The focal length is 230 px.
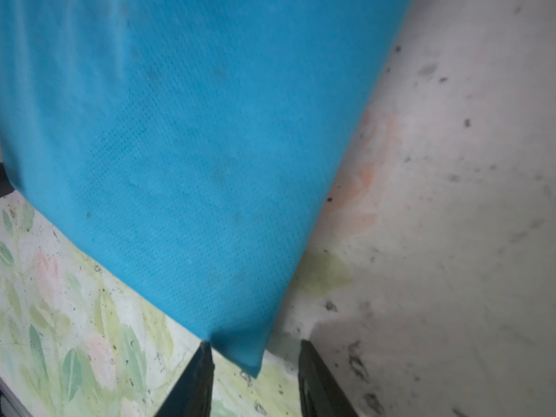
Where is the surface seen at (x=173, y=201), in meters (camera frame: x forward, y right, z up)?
(0.087, -0.041, 0.002)

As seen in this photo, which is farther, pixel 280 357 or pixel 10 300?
pixel 10 300

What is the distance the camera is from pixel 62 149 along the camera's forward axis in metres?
0.10

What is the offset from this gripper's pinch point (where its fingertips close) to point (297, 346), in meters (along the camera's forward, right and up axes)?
(0.006, 0.018, 0.001)

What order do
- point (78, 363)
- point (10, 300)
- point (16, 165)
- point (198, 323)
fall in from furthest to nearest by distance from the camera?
point (10, 300) → point (78, 363) → point (16, 165) → point (198, 323)

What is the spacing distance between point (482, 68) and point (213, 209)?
8.8 centimetres

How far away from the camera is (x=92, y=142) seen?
0.09m

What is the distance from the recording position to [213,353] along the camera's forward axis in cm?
11.3

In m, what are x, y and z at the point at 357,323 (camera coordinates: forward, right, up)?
(0.088, 0.029, -0.040)

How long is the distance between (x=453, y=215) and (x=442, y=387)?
5.4cm

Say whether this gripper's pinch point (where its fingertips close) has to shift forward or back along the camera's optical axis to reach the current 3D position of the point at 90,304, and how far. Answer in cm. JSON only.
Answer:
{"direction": "forward", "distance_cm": 5.6}

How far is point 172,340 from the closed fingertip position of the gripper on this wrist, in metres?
0.06

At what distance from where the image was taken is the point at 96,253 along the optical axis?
0.335 feet

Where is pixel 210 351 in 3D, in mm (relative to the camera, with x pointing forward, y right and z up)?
(81, -25, -49)

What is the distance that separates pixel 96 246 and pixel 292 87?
0.10m

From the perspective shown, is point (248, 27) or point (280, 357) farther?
point (280, 357)

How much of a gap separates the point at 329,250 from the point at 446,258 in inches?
1.38

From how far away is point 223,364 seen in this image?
0.11 meters

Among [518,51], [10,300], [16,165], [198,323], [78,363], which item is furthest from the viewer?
[10,300]

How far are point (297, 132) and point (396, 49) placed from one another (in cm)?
3.8

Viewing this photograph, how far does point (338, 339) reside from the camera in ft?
0.30

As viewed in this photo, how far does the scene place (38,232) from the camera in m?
0.16

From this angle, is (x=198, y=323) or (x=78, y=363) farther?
(x=78, y=363)

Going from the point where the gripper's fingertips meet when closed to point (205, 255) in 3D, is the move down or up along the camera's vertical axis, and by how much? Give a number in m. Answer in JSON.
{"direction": "up", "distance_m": 0.038}

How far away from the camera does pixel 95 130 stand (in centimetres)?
8.9

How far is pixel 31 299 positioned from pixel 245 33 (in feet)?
0.85

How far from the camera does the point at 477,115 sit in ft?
0.24
